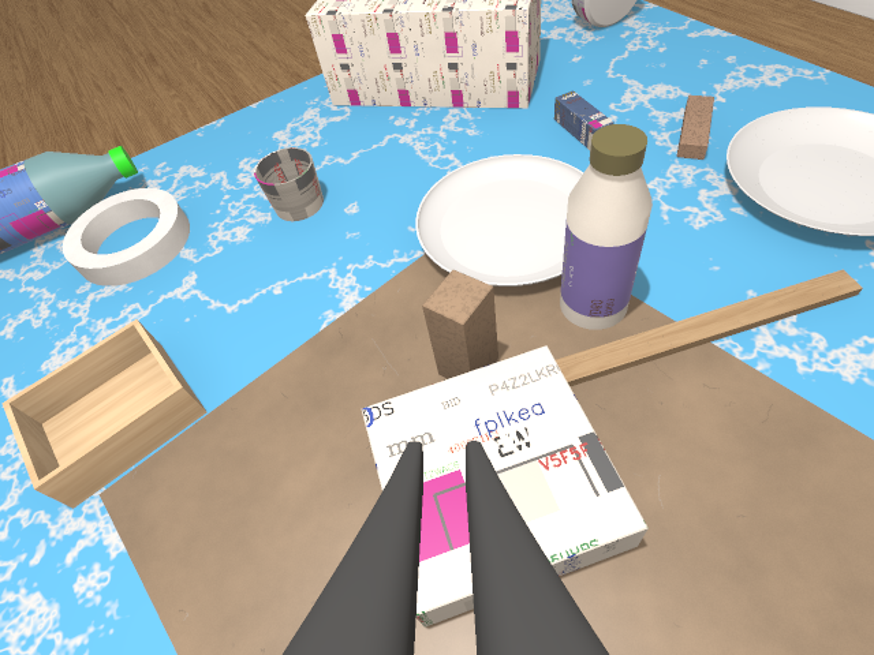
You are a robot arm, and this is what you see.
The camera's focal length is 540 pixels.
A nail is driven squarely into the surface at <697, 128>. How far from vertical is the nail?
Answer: 0 deg.
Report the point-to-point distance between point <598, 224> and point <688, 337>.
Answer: 11.9 cm.
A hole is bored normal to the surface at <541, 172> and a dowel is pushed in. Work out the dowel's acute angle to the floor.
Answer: 62 deg.
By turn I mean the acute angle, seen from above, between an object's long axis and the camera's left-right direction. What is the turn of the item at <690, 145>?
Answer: 70 deg.
